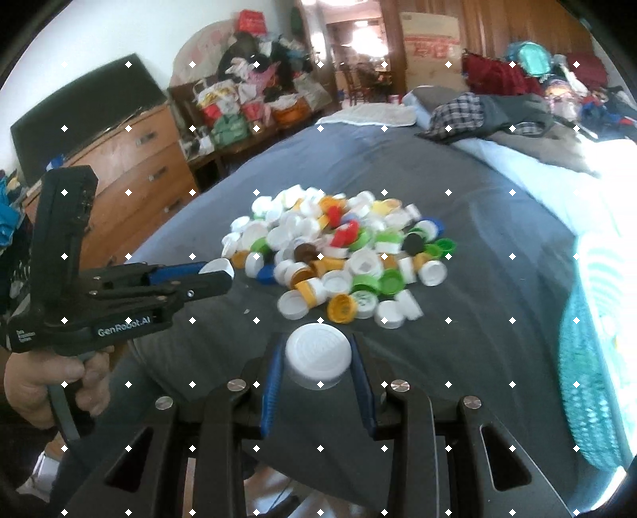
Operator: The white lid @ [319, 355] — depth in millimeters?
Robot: 115 mm.
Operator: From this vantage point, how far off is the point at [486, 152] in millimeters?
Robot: 503 mm.
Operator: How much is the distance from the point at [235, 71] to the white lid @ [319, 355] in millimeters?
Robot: 1817 mm.
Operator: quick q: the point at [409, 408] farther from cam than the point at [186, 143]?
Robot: No.
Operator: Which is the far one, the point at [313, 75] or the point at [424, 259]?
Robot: The point at [313, 75].
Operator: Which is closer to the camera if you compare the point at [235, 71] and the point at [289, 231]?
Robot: The point at [289, 231].
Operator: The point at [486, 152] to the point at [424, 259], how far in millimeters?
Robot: 539 mm.
